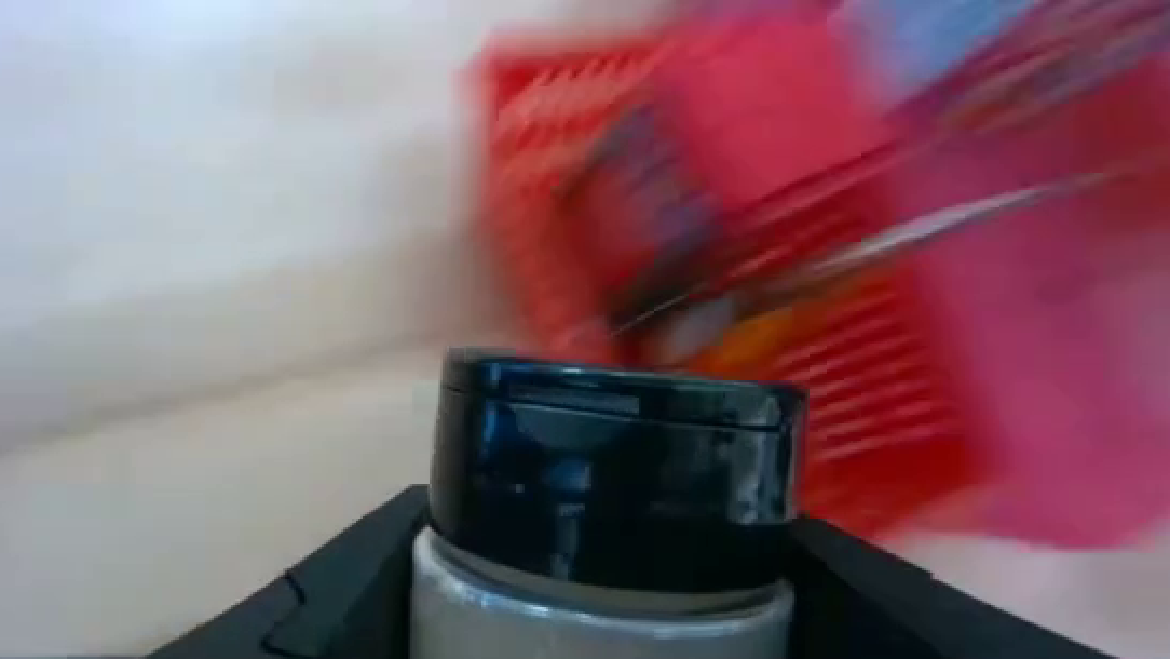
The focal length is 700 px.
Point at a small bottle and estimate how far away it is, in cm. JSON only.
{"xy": [605, 597], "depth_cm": 7.3}
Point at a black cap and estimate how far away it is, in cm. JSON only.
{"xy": [614, 472], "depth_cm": 7.2}
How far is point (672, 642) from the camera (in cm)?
7.1
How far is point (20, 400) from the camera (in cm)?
17.0
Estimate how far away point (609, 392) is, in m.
0.072
